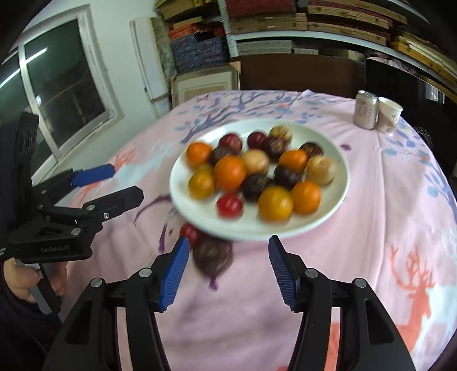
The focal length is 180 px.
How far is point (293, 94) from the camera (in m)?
0.51
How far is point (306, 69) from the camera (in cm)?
84.5
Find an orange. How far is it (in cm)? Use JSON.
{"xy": [305, 192], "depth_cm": 18.0}
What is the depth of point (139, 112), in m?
1.21
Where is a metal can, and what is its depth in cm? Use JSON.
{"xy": [365, 114], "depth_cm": 29.9}
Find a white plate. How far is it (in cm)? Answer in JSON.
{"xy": [334, 193], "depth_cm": 18.5}
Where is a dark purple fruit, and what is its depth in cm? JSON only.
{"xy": [254, 184], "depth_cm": 21.4}
